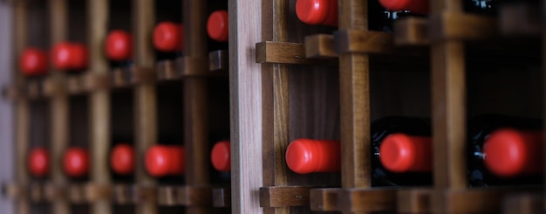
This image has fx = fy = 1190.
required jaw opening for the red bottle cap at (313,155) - 2.8 cm.
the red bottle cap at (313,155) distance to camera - 104.4 cm.
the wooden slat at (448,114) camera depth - 91.0 cm.
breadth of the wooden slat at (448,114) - 2.4 cm.
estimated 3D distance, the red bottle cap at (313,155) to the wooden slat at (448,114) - 17.0 cm.
